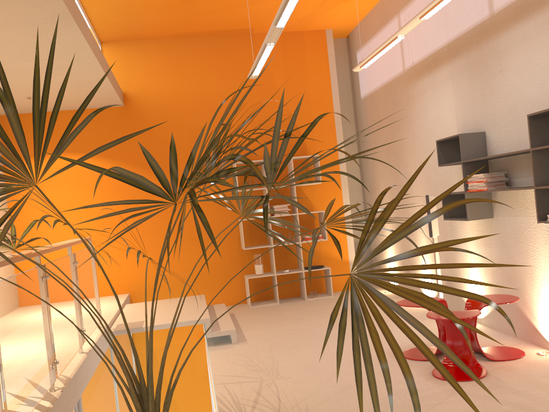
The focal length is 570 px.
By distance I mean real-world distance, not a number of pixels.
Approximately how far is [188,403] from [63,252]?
8.99 feet

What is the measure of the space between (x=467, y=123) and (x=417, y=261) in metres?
2.13

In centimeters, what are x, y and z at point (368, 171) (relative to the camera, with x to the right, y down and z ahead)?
(140, -52, 847)

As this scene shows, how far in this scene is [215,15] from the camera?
7.25 m

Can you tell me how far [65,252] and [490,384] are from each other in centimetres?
585

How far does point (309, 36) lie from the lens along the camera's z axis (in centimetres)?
833

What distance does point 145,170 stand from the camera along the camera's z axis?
794 centimetres

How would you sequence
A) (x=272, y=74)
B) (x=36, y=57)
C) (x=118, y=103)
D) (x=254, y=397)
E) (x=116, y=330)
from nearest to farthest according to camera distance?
(x=36, y=57)
(x=254, y=397)
(x=116, y=330)
(x=118, y=103)
(x=272, y=74)

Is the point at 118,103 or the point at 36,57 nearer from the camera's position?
the point at 36,57

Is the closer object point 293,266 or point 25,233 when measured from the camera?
point 25,233

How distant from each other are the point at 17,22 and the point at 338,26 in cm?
508

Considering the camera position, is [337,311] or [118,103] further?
[118,103]

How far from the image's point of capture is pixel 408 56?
665 centimetres

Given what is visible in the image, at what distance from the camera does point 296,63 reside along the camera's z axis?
8.29 m

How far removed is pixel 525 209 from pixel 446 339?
126 cm

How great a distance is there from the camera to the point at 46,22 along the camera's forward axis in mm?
4357

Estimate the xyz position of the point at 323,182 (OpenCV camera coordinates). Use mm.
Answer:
(724, -338, 8337)

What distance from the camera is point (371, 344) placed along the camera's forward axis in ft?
17.3

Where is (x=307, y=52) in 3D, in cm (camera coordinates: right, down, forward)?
(49, -225, 832)

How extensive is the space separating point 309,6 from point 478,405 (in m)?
5.40

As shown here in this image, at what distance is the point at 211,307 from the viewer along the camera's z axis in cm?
723

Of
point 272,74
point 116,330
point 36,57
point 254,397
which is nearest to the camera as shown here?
point 36,57

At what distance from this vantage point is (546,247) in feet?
14.6
